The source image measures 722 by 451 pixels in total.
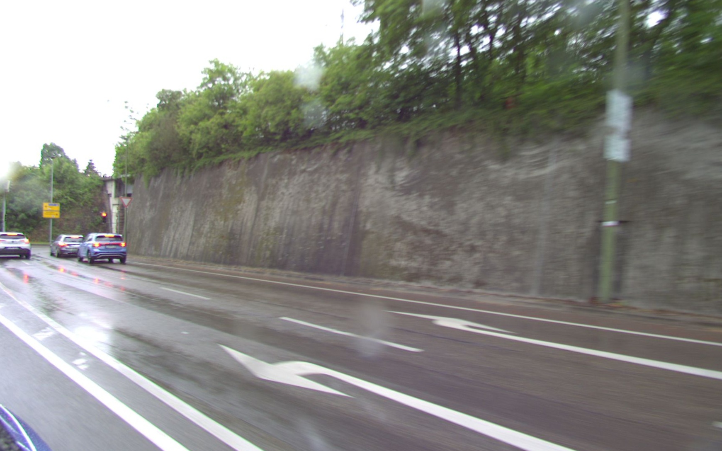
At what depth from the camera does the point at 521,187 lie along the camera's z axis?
9.51m

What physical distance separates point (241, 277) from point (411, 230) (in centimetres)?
647

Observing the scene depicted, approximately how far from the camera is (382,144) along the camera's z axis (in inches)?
509

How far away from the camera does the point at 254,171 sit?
18.3 meters

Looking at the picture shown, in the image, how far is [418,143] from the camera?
39.1 feet

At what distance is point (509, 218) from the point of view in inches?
375

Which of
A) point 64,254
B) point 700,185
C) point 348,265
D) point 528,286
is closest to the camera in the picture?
point 700,185

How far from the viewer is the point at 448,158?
11.1 meters

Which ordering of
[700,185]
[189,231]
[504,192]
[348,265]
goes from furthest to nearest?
[189,231] → [348,265] → [504,192] → [700,185]

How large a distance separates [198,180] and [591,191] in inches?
768

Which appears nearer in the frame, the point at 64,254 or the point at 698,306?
the point at 698,306

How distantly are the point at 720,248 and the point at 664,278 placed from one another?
898 millimetres

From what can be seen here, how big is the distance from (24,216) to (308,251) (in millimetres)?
51508

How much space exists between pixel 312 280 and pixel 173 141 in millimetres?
14866

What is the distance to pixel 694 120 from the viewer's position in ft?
24.8

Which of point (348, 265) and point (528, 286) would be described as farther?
point (348, 265)

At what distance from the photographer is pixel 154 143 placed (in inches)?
931

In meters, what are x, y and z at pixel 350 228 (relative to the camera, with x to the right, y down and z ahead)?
(-0.34, 0.08, 13.14)

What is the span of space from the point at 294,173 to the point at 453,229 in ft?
25.4

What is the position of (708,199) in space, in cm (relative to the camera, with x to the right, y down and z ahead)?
(590, -43, 713)

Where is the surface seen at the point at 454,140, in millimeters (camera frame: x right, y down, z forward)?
(2495, -2216, 11161)

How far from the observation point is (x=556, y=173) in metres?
9.00

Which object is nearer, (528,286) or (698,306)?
(698,306)
